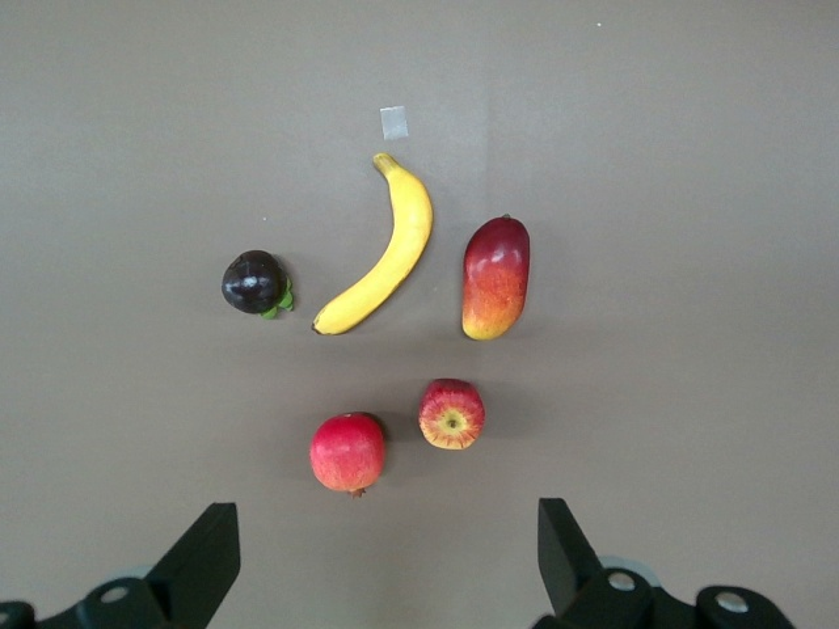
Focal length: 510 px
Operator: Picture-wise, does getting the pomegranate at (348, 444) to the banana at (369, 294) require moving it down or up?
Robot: up
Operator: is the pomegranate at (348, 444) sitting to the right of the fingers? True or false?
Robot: false
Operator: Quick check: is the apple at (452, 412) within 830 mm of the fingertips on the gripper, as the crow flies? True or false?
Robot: true
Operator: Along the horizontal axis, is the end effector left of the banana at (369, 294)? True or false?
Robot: false
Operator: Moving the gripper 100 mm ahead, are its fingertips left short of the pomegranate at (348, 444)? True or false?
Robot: true
